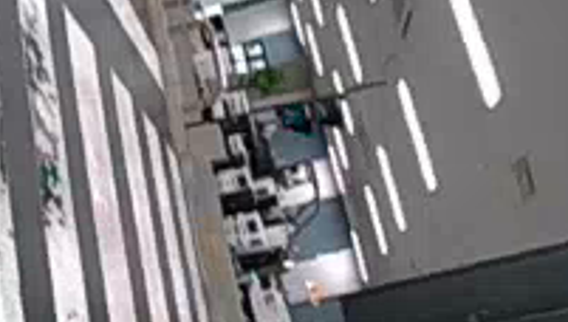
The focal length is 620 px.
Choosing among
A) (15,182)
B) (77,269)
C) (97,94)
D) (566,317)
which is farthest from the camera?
(97,94)

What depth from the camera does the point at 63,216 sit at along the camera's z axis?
9.594ft

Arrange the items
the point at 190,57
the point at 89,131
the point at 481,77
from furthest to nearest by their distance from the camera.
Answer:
the point at 190,57 → the point at 481,77 → the point at 89,131

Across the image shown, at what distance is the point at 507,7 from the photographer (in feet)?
13.688

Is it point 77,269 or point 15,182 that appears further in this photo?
point 77,269

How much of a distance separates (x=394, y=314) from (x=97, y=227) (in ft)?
7.141

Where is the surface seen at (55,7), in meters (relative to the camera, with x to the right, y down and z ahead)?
(-1.403, -0.949, 3.635)

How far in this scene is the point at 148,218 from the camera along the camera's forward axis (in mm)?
4666

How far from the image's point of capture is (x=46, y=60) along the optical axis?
322.5 cm

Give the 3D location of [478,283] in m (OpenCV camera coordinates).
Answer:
(0.507, 0.330, 1.724)

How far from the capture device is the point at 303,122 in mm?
8312

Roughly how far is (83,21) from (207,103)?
12.097 feet

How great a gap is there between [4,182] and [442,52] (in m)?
4.105

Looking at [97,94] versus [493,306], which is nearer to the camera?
[493,306]

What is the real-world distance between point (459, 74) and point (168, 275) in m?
2.866

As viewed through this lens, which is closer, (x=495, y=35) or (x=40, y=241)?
(x=40, y=241)

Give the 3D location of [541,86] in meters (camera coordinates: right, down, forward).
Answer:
(1.495, -0.437, 3.983)

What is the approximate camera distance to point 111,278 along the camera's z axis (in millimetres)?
3464

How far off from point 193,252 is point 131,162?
217.3cm

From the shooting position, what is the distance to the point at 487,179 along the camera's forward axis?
5247mm

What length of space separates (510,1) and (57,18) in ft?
9.149

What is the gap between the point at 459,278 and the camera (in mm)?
1743

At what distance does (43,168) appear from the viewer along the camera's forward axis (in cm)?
282.4
